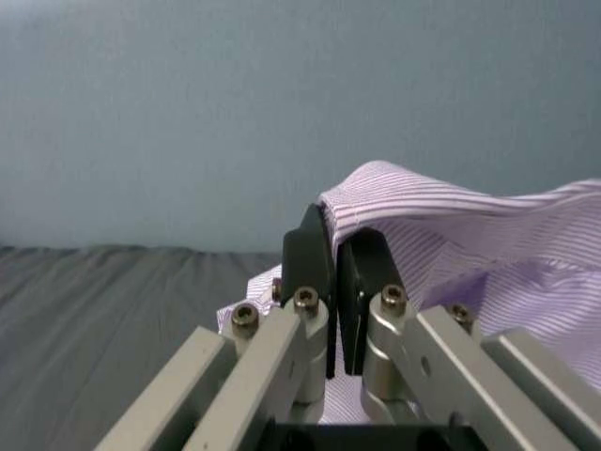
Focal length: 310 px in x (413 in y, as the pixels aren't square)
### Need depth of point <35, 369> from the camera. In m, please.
I'd say 0.449 meters.

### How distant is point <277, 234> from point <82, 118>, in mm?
Approximately 361 millimeters.

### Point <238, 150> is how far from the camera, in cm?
Maybe 48.7 centimeters.

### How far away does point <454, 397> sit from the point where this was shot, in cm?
It's roughly 6.9 centimeters from the lens.

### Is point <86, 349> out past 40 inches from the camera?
no

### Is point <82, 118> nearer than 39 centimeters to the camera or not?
no

